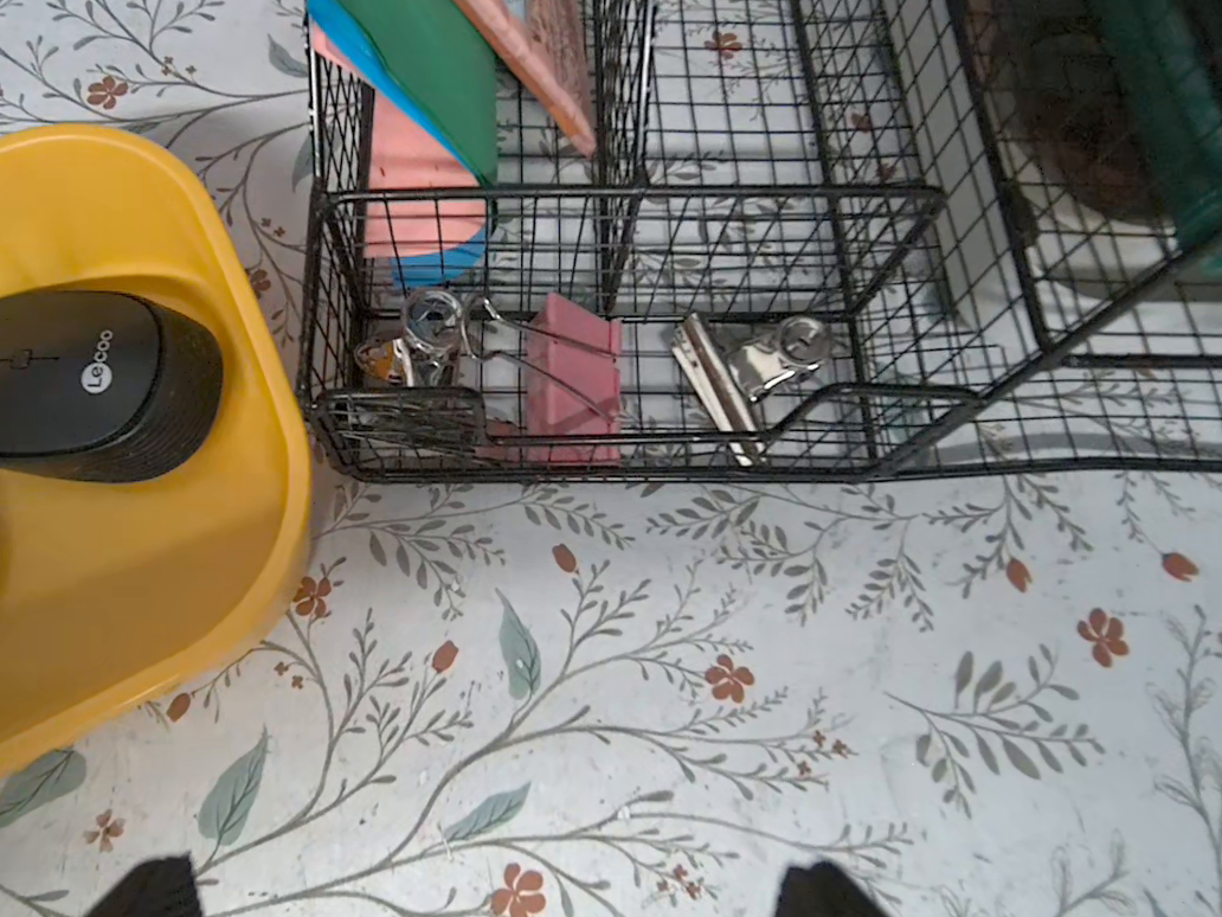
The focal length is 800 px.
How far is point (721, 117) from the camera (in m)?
0.333
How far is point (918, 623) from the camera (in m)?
0.270
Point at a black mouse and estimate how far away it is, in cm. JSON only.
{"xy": [68, 382], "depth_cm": 25.5}
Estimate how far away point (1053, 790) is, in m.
0.254
